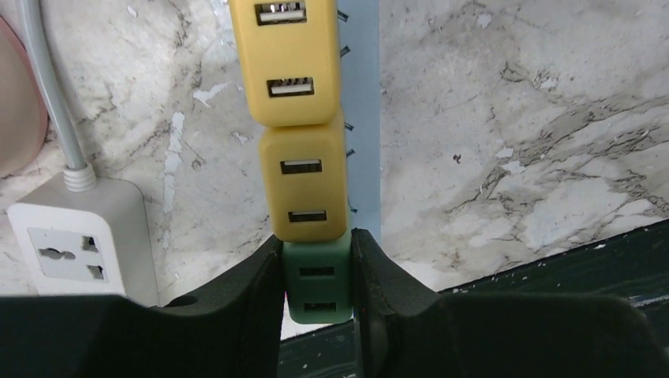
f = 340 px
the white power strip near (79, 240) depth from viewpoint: 6.7 inches
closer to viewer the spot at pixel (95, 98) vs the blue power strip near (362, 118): the blue power strip near (362, 118)
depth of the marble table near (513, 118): 6.7 inches
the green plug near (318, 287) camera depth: 4.9 inches
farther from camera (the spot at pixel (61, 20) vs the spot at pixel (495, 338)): the spot at pixel (61, 20)
